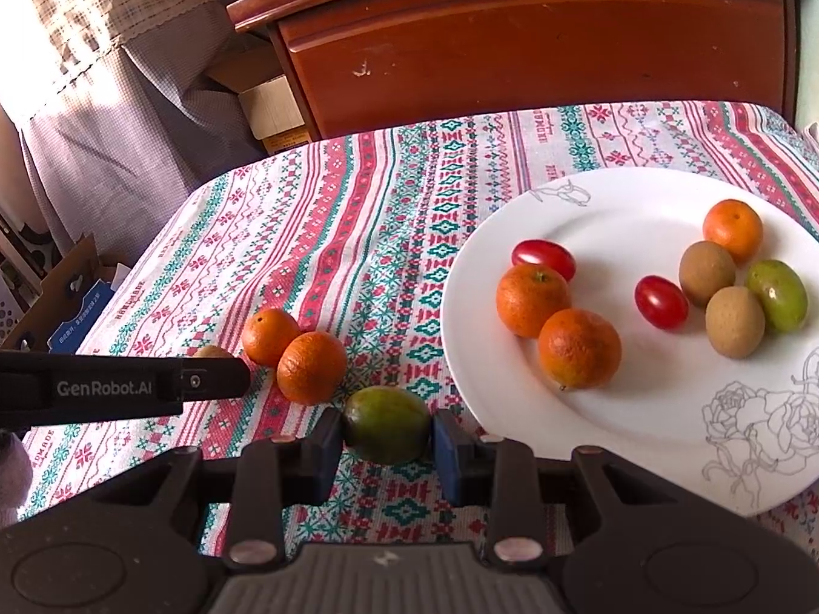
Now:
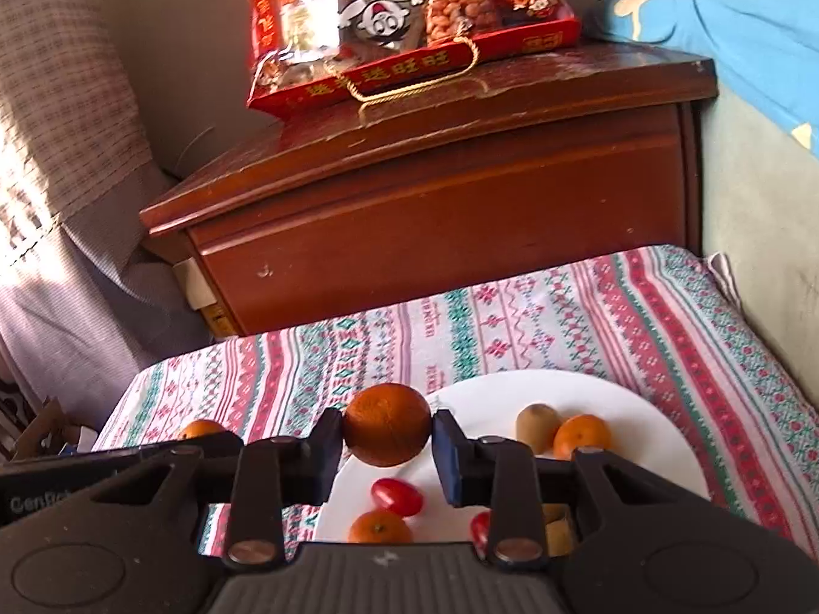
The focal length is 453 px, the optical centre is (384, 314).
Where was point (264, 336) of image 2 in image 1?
[355, 136]
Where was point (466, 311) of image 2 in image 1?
[580, 125]
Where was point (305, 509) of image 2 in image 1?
[418, 287]
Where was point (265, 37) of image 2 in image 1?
out of view
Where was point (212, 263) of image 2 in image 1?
[301, 62]
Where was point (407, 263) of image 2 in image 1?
[520, 73]
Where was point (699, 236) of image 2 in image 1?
[794, 108]
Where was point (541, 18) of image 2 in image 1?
out of view
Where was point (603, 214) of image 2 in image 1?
[713, 61]
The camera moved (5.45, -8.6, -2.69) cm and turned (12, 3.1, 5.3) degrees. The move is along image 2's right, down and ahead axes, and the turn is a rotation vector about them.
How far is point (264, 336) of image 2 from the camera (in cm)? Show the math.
In image 1: (355, 136)
Lens distortion: too large to triangulate
Depth ≈ 39.6 cm
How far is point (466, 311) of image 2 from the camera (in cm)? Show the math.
In image 1: (580, 125)
Lens distortion: too large to triangulate
Depth ≈ 35.4 cm
